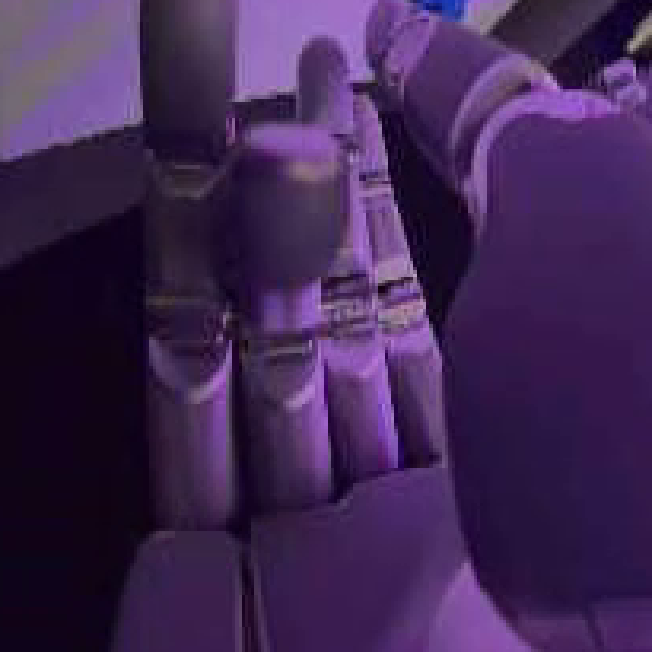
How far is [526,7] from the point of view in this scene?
34.5cm

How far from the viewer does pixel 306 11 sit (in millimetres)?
191

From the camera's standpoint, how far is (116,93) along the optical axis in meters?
0.169

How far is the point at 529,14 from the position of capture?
0.365 meters

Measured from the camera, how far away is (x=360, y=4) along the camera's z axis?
0.694ft

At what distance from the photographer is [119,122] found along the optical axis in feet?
0.611

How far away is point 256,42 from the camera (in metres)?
0.193

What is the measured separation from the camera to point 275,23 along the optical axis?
18.8cm
